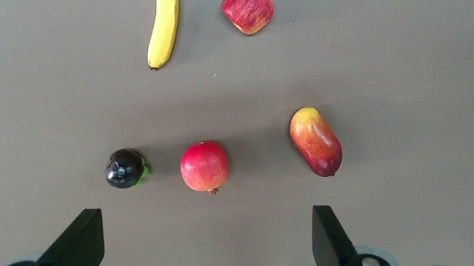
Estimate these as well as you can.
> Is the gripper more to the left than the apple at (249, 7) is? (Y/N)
Y
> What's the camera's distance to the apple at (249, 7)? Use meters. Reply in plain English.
It's roughly 0.510 m from the lens.
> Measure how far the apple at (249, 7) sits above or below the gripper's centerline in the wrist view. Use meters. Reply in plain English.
Moving 0.136 m up aligns it.
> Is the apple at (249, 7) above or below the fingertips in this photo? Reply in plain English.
In the photo, the apple at (249, 7) is above the fingertips.
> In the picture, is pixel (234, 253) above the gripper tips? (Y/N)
N.
